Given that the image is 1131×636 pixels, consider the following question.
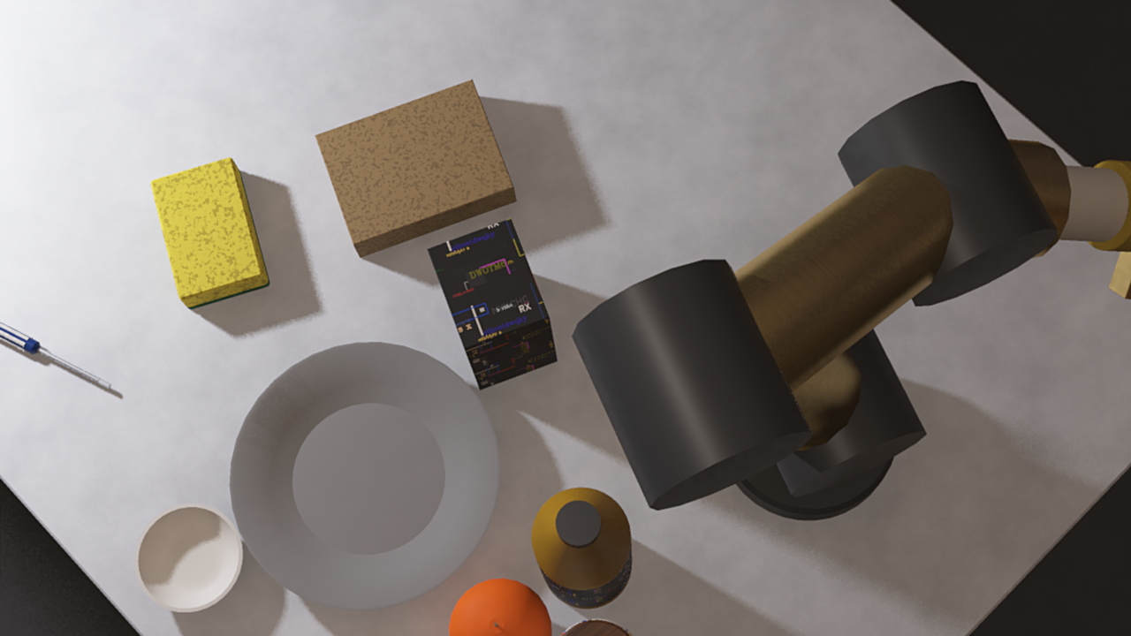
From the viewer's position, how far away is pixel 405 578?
131.5 centimetres

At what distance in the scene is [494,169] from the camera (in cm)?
138.2

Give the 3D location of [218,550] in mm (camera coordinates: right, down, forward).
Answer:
(-267, 179, 1338)

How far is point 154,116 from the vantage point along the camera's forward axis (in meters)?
1.45

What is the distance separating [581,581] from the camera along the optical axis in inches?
46.61

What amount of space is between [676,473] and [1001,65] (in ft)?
4.34

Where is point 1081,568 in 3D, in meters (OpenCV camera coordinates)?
(0.582, 0.282, 1.957)

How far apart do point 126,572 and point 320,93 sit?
1.377ft

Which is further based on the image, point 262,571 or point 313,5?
point 313,5

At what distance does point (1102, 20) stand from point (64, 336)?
4.440 ft

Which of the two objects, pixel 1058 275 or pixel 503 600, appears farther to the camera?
pixel 1058 275

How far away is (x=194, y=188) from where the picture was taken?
4.572 feet

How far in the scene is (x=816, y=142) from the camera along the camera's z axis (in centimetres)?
141.4

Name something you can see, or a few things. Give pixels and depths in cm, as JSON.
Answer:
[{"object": "box", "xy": [495, 303], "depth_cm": 125.5}, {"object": "sponge", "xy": [209, 233], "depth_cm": 138.2}]

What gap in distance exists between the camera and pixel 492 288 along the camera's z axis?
1.26m

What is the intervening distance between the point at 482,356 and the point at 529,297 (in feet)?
0.20

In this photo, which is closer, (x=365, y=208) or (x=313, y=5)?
(x=365, y=208)

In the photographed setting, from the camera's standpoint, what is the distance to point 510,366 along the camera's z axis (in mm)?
1333
